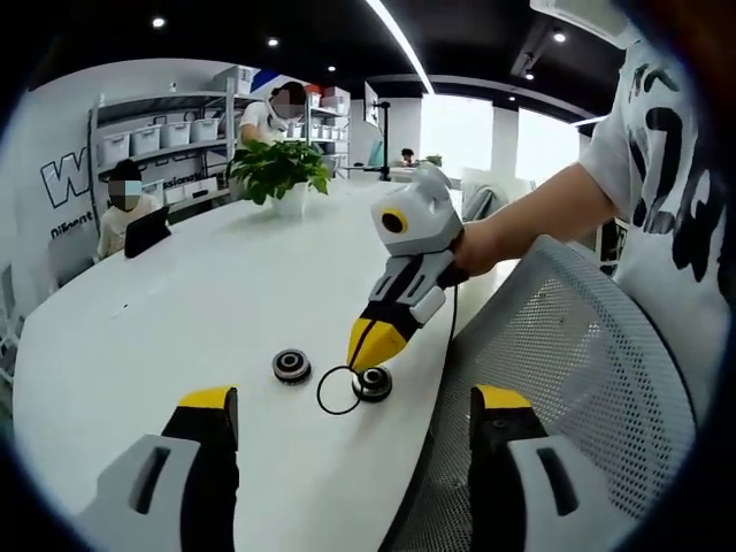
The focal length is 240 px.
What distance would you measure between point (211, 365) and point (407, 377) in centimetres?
24.9

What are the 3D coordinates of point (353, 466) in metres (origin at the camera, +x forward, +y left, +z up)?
(0.169, 0.009, -0.166)

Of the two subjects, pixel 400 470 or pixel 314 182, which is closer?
pixel 400 470

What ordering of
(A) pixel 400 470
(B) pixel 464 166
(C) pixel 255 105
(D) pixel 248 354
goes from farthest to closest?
1. (B) pixel 464 166
2. (C) pixel 255 105
3. (D) pixel 248 354
4. (A) pixel 400 470

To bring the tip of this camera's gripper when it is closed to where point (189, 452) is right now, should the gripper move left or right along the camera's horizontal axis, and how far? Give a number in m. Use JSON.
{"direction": "left", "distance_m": 0.058}

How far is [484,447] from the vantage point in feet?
0.210

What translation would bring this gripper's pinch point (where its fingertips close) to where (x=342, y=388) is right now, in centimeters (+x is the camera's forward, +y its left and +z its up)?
(13.2, 2.8, -6.1)

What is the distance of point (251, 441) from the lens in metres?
0.180

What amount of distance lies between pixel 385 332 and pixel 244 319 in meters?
0.255

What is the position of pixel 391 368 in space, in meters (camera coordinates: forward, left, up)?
(0.274, -0.033, -0.106)

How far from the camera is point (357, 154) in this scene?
525.1 cm

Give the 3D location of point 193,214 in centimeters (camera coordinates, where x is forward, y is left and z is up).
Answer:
(215.1, 189.3, 72.4)

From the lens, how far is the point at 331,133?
12.424ft

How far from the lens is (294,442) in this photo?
0.611 feet

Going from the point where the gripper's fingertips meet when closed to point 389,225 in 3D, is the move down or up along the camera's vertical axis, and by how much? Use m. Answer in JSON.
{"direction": "up", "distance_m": 0.110}

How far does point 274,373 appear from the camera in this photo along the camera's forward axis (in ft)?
0.799

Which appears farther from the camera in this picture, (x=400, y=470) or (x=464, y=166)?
(x=464, y=166)

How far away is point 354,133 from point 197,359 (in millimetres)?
6009

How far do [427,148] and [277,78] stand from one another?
11.438 feet

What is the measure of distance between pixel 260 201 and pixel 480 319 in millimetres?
789

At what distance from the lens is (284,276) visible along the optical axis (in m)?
0.464

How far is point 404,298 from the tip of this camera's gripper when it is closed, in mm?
104

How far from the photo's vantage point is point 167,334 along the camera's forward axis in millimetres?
290

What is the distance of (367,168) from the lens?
1976 millimetres

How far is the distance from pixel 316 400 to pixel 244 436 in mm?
88

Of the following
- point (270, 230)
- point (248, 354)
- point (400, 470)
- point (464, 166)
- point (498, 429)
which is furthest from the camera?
point (464, 166)

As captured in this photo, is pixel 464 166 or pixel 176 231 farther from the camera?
pixel 464 166
